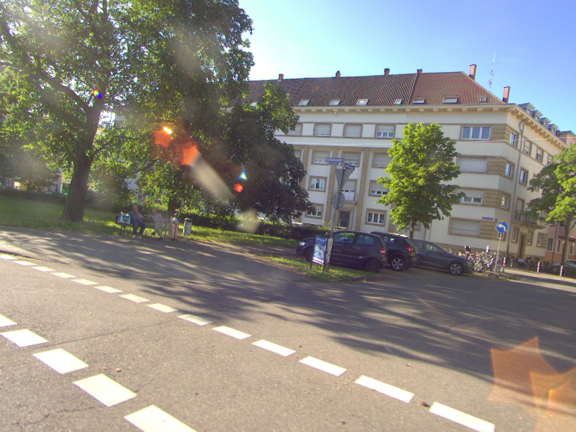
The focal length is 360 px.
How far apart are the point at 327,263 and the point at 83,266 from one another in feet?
24.4

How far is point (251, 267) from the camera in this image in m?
11.0

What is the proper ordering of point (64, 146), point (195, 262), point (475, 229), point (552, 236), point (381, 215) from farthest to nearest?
point (552, 236) > point (381, 215) > point (475, 229) > point (64, 146) > point (195, 262)

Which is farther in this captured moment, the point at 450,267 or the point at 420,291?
the point at 450,267

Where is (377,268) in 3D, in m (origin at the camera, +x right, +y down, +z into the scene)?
(3.47, 1.96, 13.70)

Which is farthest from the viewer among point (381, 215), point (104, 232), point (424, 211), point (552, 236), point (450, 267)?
point (552, 236)

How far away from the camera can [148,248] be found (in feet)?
37.9

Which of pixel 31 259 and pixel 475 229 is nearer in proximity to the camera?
pixel 31 259

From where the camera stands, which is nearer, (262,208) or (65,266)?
(65,266)

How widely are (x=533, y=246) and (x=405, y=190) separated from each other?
91.1 feet

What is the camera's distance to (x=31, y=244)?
9.48 m

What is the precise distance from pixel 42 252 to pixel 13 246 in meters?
0.91

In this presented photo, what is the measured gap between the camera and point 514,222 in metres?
37.3

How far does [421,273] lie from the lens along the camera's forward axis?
639 inches

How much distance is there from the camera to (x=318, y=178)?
43.0 metres

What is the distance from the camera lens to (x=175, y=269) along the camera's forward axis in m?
9.19

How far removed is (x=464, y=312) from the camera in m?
7.98

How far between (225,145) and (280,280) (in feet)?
37.4

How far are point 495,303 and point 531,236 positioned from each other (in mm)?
38736

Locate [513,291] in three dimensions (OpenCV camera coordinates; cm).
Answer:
(862, 279, 1345)

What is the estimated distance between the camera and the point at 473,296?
35.3 ft

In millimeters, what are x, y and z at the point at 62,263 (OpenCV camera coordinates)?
(-4982, 1020, 7853)

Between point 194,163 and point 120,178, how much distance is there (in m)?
8.78
